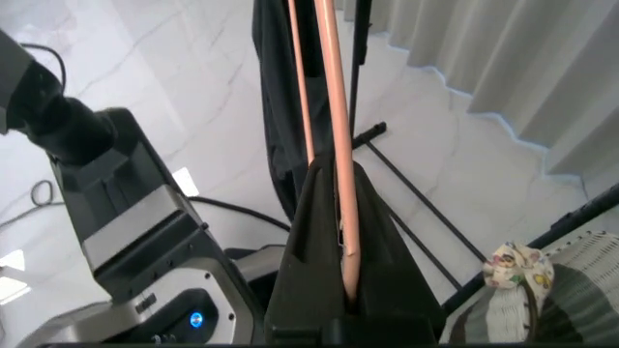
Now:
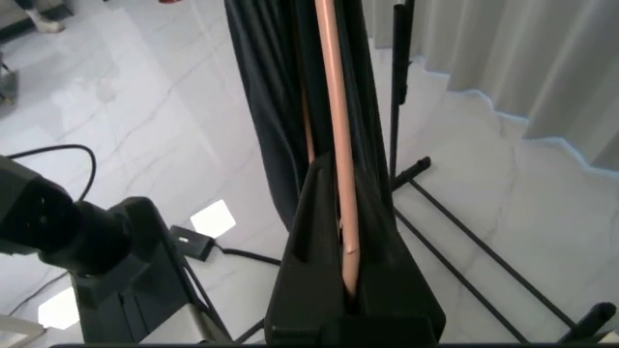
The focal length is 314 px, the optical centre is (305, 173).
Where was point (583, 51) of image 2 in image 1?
[518, 34]
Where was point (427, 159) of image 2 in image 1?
[384, 124]
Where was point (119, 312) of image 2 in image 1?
[102, 194]
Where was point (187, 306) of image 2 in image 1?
[163, 186]
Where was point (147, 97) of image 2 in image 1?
[110, 49]
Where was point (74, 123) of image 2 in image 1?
hidden
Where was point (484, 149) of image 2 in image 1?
[433, 119]
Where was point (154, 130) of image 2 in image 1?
[118, 82]
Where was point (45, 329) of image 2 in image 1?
[0, 268]
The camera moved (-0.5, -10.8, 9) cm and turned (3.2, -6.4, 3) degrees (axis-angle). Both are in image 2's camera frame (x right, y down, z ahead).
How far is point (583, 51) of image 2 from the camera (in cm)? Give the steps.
Match in image 1: (518, 34)
Lens distortion: too large to triangulate
Depth by eye ≈ 99.3 cm
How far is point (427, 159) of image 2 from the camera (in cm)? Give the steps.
Match in image 1: (384, 124)
Lens distortion: small
With the camera's turn undone = (384, 124) rotated by (-3.2, 6.4, -3) degrees = (419, 135)
Shift in y = 135 − 159 = -24 px
Pixels from centre = 135 − 173 = -38 px
Depth = (focal length × move down − pixels from centre × move ahead) ÷ shift = (314 × (-10.8) − (-38) × 9) ÷ (-24) = (-3391.2 − (-342)) ÷ (-24) = -3049.2 ÷ (-24) = 127.0 cm
